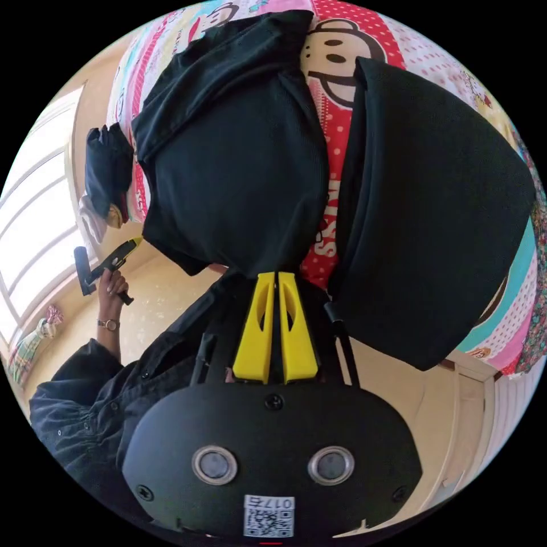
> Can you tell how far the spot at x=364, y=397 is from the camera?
4.2cm
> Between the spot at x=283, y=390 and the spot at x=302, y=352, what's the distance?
2.2cm
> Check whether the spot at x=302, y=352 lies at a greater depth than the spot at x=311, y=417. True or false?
true
